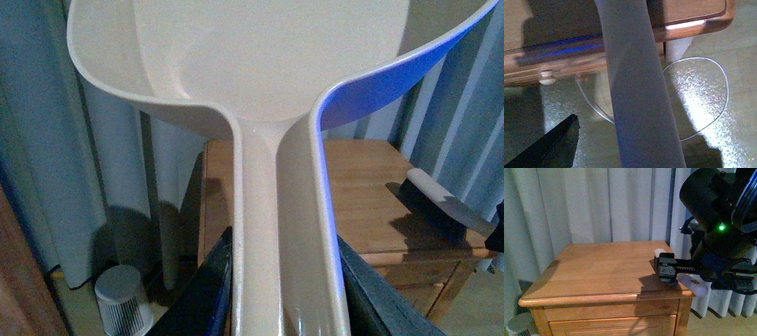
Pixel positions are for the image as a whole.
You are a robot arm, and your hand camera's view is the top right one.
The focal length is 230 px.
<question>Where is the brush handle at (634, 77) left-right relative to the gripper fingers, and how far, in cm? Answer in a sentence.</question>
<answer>With respect to the gripper tips, the lateral displacement of the brush handle at (634, 77) is 1.4 cm left.</answer>
